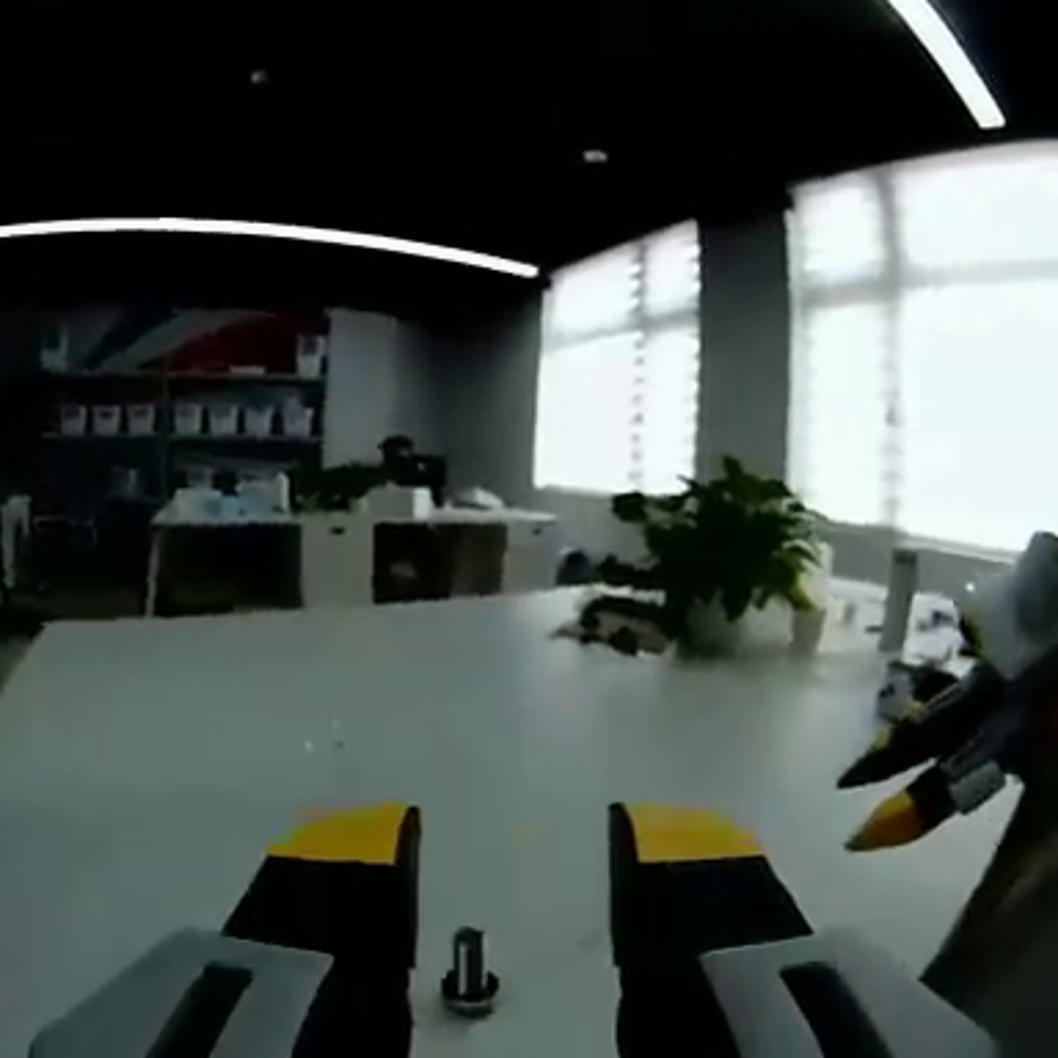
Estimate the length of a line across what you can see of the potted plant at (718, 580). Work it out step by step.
Real size ≈ 31.7 cm
Edge pixels: (685, 486), (740, 639)
Size in pixels = sqrt((740 - 685)^2 + (639 - 486)^2) = 163 px
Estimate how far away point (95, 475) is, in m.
4.422
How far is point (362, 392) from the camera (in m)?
5.672
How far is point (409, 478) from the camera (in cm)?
383.1
